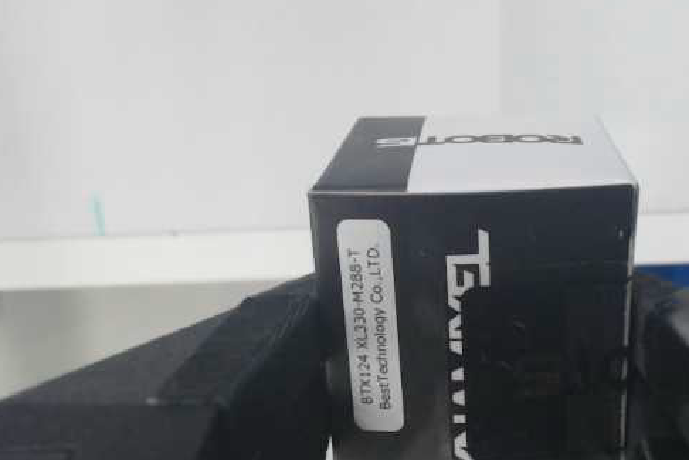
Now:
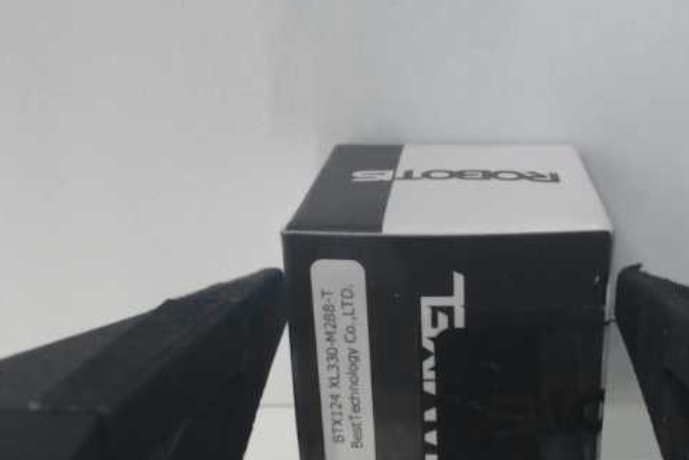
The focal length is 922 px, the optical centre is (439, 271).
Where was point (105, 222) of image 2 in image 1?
[229, 76]
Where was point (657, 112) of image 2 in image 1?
out of view
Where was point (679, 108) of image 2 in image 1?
out of view
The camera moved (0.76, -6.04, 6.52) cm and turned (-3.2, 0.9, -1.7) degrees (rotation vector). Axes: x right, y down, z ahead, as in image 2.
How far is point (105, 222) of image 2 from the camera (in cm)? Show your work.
Match in image 1: (229, 76)
Lens distortion: small
With the camera's turn undone = (229, 76) rotated by (3.2, -0.9, 1.7) degrees = (217, 14)
Disparity in y = 14 − 222 = -208 px
Pixels from centre = 14 − 271 = -257 px
Depth = (focal length × move down − pixels from centre × move ahead) / disparity = (922 × (-6.04) − (-257) × 6.52) / (-208) = (-5568.88 − (-1675.64)) / (-208) = -3893.24 / (-208) = 18.7 cm
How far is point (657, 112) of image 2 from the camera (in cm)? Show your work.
Match in image 1: out of view, so can't triangulate
Depth by eye ≈ 17.7 cm
